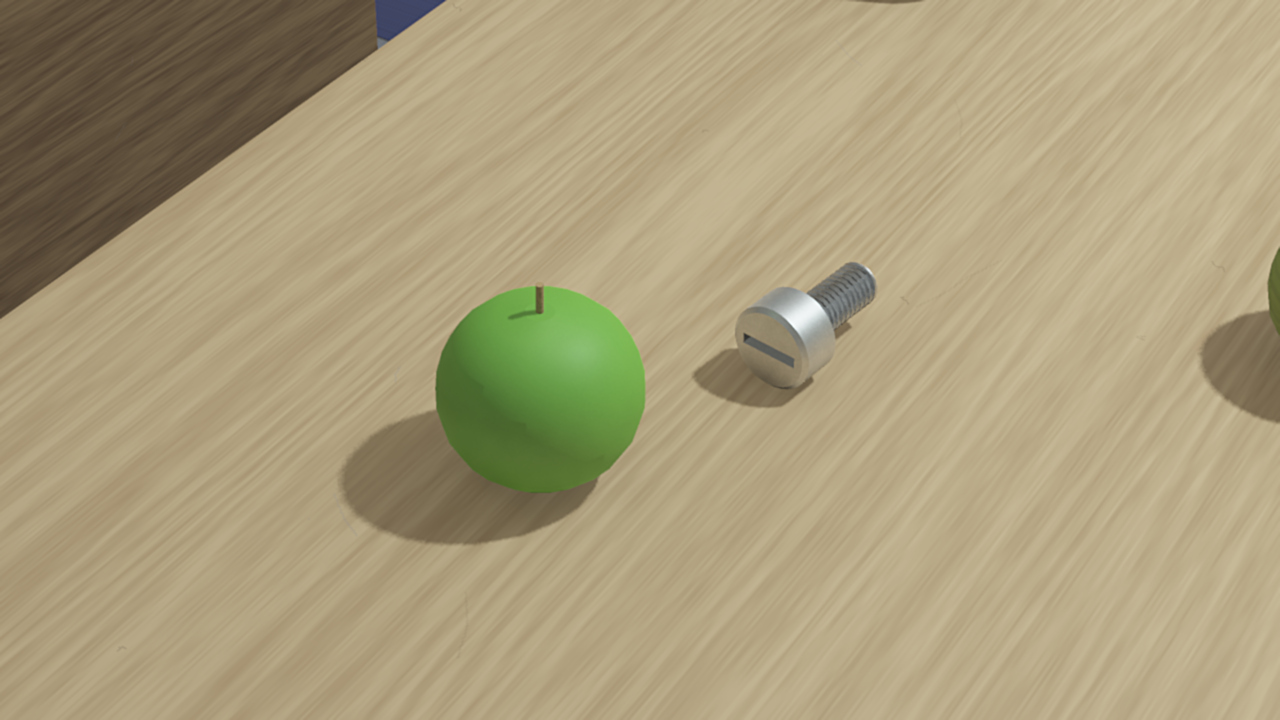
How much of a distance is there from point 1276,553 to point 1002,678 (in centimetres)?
10.5

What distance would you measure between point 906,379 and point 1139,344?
83 mm

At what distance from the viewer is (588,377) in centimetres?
71.3

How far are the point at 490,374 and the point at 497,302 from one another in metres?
0.028

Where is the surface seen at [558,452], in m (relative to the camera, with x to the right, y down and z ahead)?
(-0.024, 0.027, 0.715)

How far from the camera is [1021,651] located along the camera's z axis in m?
0.697

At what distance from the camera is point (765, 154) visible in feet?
2.955

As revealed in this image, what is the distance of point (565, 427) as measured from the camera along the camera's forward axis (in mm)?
712

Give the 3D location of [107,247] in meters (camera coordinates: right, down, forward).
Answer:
(-0.187, -0.040, 0.847)

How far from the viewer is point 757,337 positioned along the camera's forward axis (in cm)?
78.2

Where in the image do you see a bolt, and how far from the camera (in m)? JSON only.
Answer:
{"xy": [801, 325], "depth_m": 0.772}

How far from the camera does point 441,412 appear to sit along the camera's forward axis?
729 mm

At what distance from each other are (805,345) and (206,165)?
722 mm

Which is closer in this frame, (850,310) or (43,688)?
(43,688)

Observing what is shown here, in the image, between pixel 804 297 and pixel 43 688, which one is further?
pixel 804 297

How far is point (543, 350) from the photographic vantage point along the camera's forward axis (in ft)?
2.335

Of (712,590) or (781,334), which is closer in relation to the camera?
(712,590)

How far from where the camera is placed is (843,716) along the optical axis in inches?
26.59
